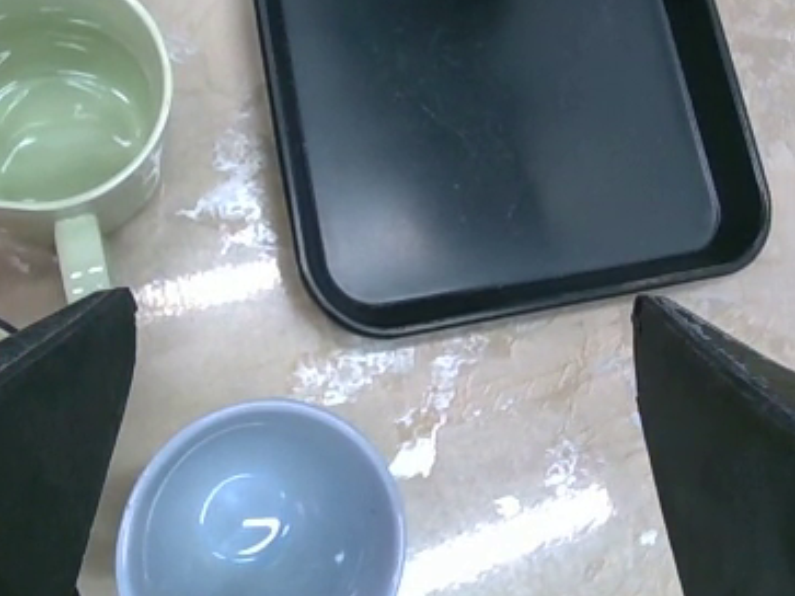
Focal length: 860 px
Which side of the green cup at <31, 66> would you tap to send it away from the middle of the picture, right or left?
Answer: right
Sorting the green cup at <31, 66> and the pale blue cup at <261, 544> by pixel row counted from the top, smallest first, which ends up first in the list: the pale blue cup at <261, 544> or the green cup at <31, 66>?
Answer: the green cup
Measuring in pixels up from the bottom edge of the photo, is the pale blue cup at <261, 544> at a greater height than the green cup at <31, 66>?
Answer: no
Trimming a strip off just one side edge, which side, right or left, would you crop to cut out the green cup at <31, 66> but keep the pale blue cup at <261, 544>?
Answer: left
